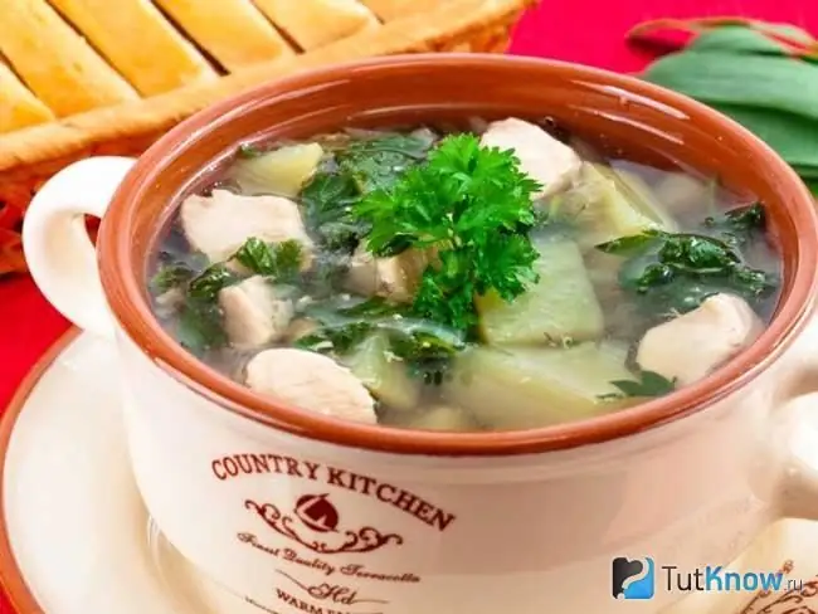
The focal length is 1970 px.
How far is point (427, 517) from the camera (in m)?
0.297
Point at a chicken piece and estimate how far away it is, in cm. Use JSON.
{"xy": [239, 223], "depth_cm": 36.0}
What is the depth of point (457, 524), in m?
0.298
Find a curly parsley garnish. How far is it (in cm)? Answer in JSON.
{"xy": [457, 228], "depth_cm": 34.1}
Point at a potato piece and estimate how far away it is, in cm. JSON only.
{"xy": [539, 383], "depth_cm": 32.0}
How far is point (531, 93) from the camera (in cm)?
37.9
